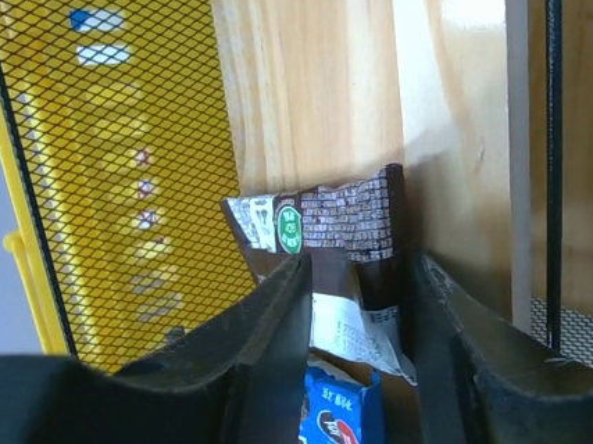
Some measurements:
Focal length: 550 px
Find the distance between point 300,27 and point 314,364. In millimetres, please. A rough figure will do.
109 mm

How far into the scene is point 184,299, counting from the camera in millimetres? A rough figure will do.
297 mm

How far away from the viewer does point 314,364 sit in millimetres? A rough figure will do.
180 mm

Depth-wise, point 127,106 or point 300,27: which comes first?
Point 300,27

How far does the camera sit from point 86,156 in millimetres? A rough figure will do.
255 mm

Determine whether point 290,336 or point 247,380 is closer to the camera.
Point 247,380

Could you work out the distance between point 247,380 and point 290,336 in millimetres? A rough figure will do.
39 mm

